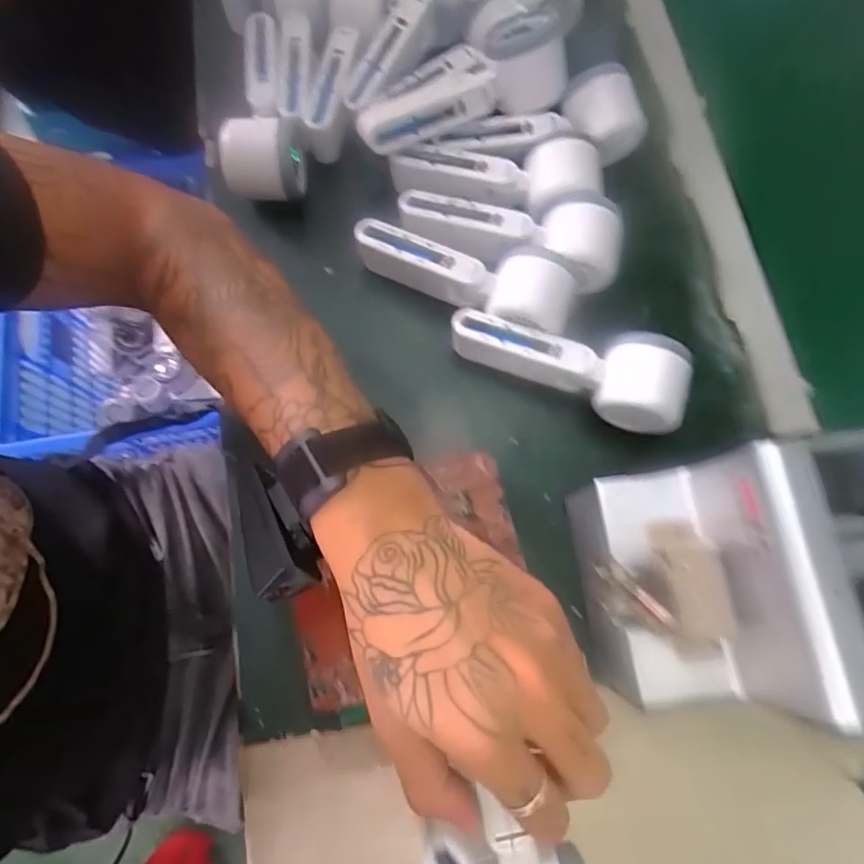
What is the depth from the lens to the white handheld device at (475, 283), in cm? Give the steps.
Edge pixels: (354, 237), (574, 302)
Actual size across the line of sight ≈ 17.3 cm
Size in the image = √((574 − 354)² + (302 − 237)²) = 229 px
Focal length ≈ 520 px
Depth = focal length × actual size ÷ size in the image = 520 × 17.3 ÷ 229 = 39.3 cm
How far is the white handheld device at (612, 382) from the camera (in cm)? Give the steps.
Edge pixels: (452, 348), (691, 380)
Actual size across the line of sight ≈ 17.6 cm
Size in the image = √((691 − 452)² + (380 − 348)²) = 241 px
Depth = focal length × actual size ÷ size in the image = 520 × 17.6 ÷ 241 = 38.0 cm
